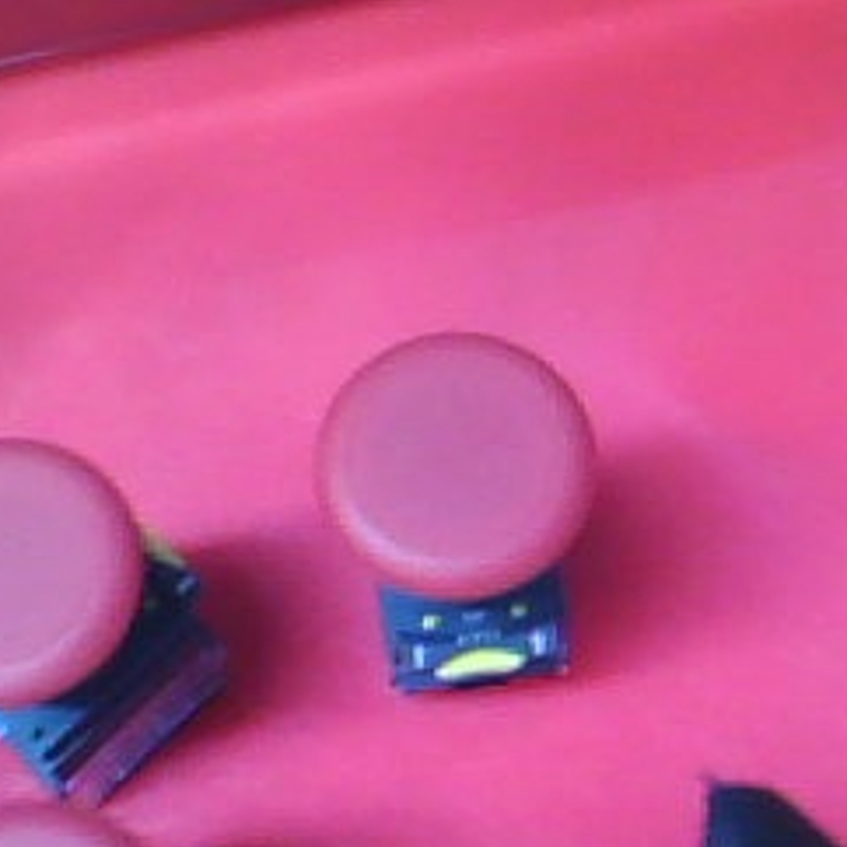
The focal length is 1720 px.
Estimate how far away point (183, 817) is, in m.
0.294
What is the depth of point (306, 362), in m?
0.322
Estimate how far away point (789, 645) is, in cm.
29.6
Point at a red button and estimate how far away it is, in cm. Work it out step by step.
Location: (1, 572)
Endpoints: (1, 442), (1, 705)
Apparent size = 705 − 442 = 263 px
Physical size ≈ 3.6 cm
Distance from the camera = focal length × physical size ÷ apparent size = 1720 × 3.6 ÷ 263 = 23.5 cm
